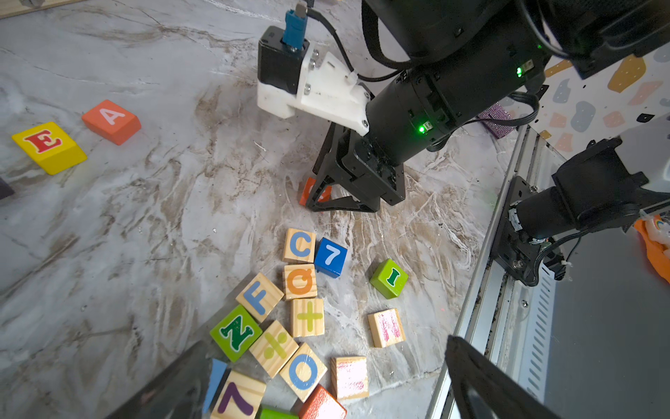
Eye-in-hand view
Operator: gripper pushed 0.3 m where it points... still short of the blue block at [329, 264]? Yes or no?
Robot: no
